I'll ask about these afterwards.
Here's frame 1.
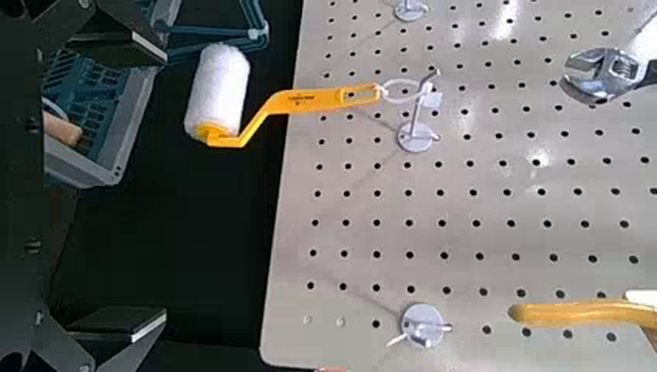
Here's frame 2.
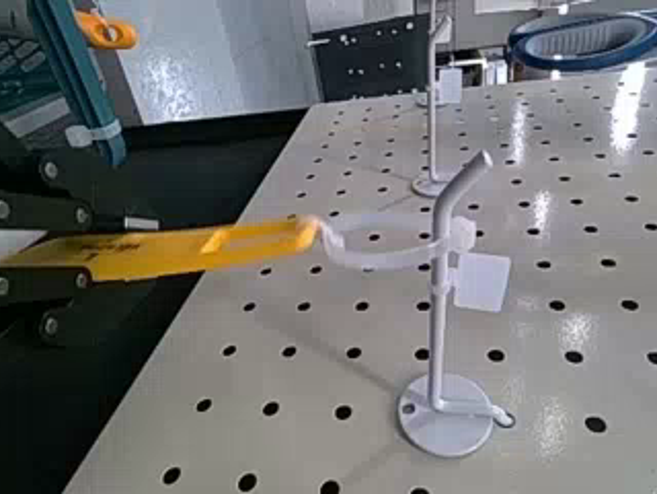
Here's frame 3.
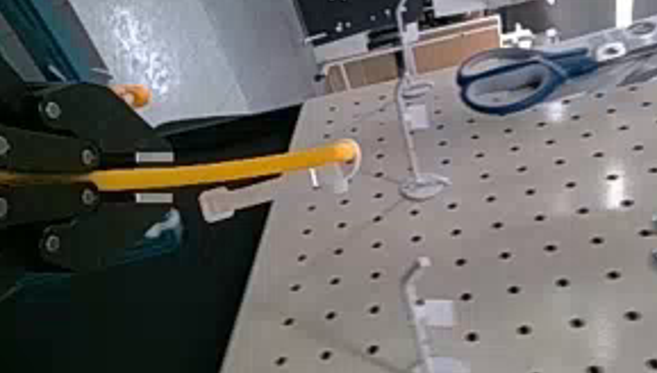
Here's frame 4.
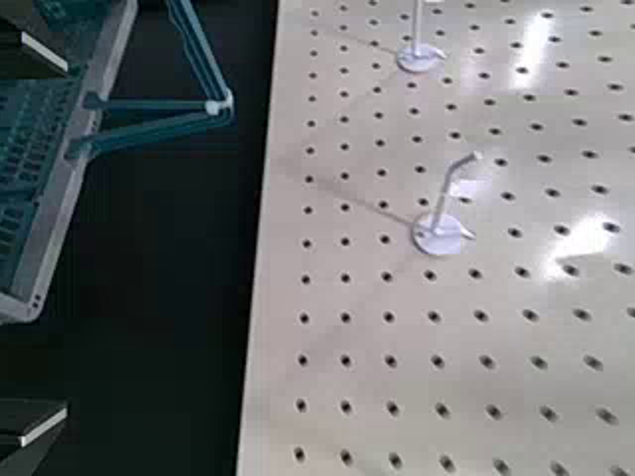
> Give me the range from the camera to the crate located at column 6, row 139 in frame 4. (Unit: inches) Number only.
12.3
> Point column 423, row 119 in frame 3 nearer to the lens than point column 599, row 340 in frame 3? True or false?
false
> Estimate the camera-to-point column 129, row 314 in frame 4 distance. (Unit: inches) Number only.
13.6
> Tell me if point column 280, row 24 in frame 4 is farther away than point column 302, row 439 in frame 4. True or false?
true
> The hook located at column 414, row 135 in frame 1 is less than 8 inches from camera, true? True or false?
false
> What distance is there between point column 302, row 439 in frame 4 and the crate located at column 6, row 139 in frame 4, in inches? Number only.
12.3
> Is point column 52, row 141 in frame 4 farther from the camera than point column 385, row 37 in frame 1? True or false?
false
